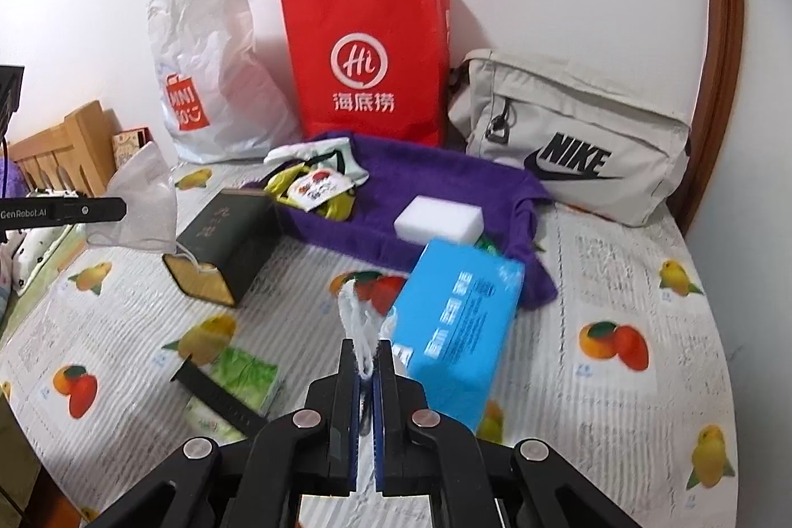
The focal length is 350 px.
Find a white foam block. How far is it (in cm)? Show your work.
Pixel: (425, 219)
Endpoints: (399, 215), (482, 231)
Span in the image = √((482 - 399)² + (231 - 215)²) = 85 px
True span ≈ 8.9 cm
Depth = focal length · true span / span in the image = 350 · 8.9 / 85 = 36.6 cm
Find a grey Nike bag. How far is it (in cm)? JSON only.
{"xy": [611, 155], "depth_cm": 35.1}
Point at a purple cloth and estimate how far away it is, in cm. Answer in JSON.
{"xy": [403, 171], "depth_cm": 49.3}
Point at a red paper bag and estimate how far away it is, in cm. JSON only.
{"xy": [369, 48], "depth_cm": 42.5}
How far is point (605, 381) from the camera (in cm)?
23.8
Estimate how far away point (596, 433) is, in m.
0.207
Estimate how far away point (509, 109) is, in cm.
40.1
